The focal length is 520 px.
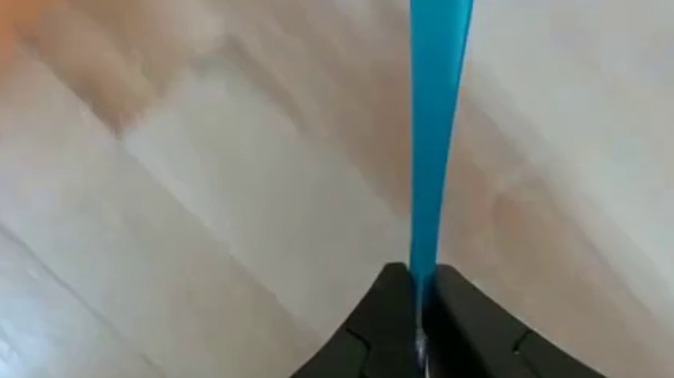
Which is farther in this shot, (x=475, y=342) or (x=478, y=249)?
(x=478, y=249)

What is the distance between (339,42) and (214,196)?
0.181 ft

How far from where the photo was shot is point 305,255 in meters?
0.151

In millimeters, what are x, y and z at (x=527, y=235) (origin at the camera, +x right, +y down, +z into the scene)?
(54, 13, 145)

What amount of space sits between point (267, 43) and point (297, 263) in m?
0.062

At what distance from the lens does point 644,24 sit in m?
0.131

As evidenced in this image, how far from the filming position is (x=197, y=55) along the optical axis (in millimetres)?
142

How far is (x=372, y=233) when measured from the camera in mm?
149

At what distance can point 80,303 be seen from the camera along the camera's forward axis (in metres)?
0.160

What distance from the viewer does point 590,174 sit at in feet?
0.460

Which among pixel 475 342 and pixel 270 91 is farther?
pixel 270 91

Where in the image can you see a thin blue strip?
[436, 83]

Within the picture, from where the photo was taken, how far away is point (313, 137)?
0.144 m

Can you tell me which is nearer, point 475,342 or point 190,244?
point 475,342

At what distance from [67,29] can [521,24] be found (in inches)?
4.73

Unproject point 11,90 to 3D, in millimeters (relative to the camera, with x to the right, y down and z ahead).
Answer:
(-89, -27, 148)

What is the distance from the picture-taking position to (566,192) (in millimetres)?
142

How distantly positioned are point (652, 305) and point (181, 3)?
15.7 cm
